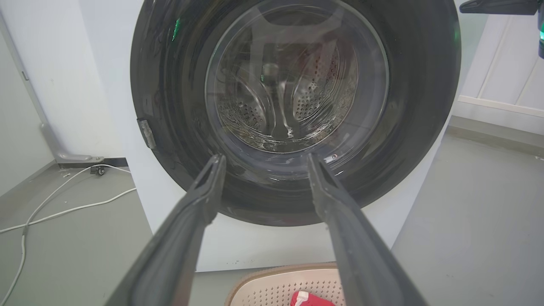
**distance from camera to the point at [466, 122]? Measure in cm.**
145.9

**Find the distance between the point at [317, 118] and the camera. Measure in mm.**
428

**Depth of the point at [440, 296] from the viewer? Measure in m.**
0.520

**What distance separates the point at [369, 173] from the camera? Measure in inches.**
15.4

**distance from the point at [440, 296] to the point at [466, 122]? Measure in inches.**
57.6

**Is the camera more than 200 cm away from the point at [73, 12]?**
No

